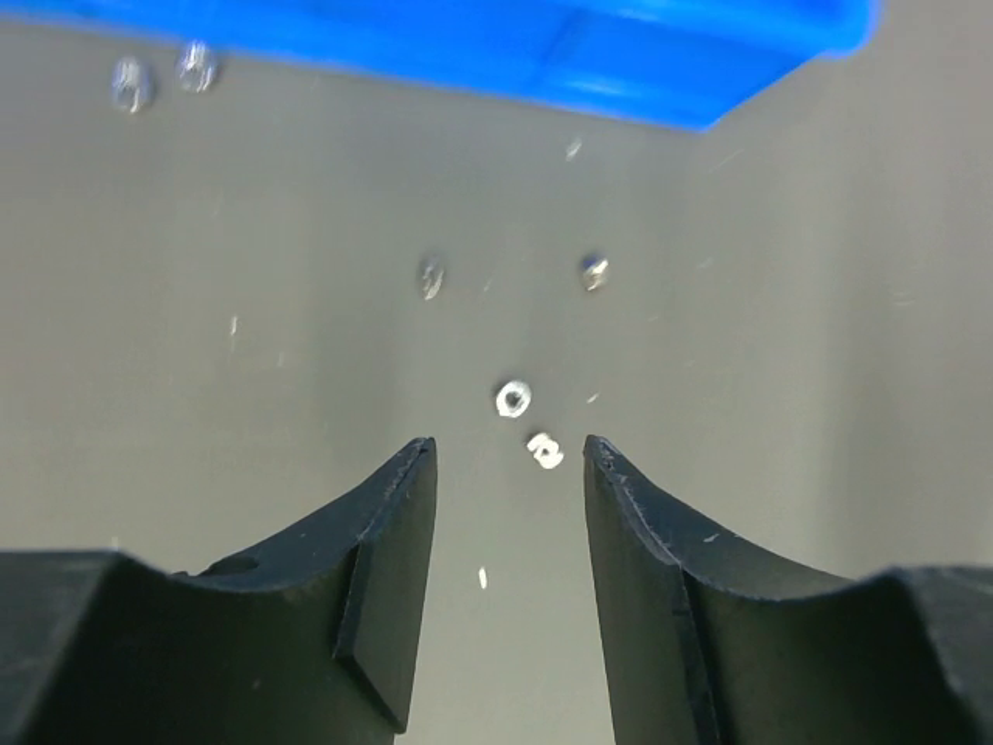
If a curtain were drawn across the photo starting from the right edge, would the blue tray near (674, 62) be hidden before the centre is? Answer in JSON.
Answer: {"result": "yes"}
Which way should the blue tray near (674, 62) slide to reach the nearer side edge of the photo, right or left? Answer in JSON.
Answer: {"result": "right"}
